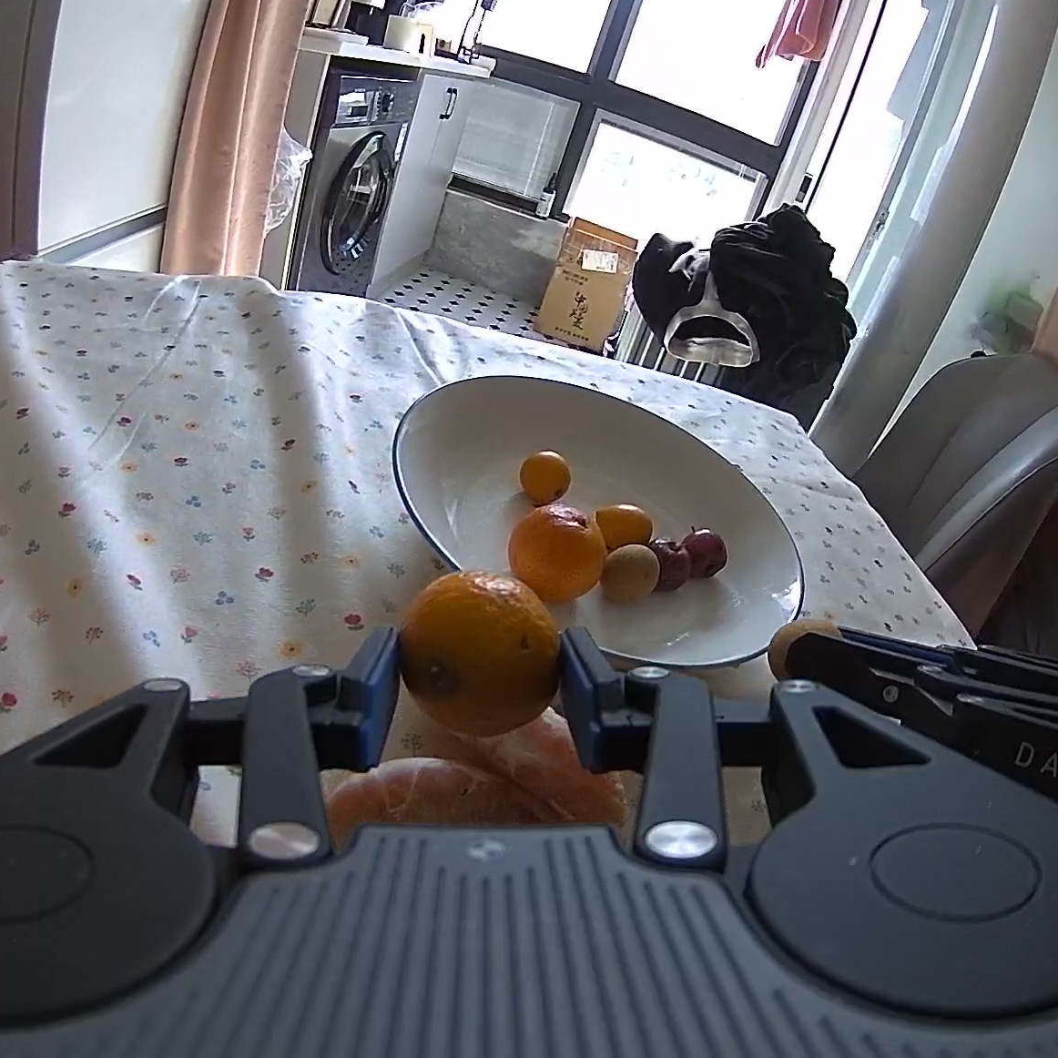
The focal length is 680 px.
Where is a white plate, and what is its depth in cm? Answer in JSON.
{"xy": [462, 443], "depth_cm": 33.9}
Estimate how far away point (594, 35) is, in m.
2.293
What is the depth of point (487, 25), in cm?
235.2
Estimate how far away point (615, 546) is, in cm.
32.1
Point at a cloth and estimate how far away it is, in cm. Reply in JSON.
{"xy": [77, 484], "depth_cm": 24.7}
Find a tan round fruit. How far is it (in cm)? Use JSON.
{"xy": [628, 574], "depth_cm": 29.3}
